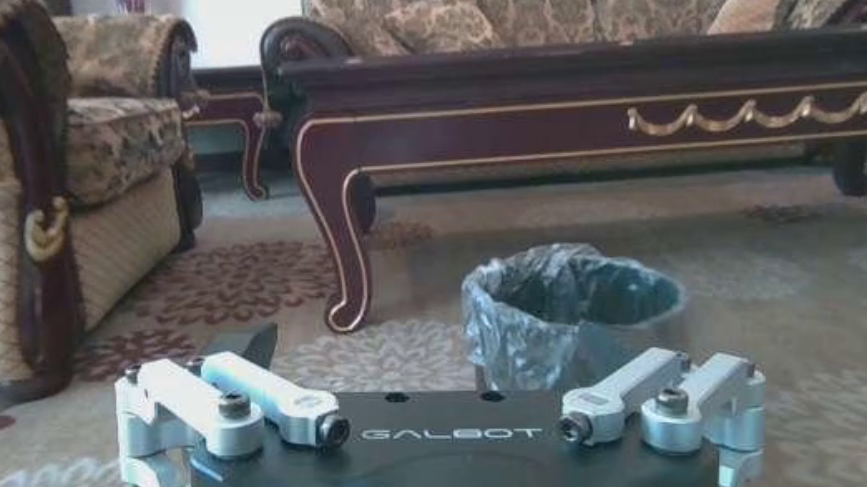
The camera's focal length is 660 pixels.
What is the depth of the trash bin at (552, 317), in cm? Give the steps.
Physical size ≈ 20.6 cm
Edges: (464, 317), (683, 317)
Size in pixels = 683 − 464 = 219 px
Distance = focal length × physical size / size in pixels = 660 × 20.6 / 219 = 62.1 cm
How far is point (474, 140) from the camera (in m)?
1.19
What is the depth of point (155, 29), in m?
1.74
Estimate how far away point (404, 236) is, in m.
1.87
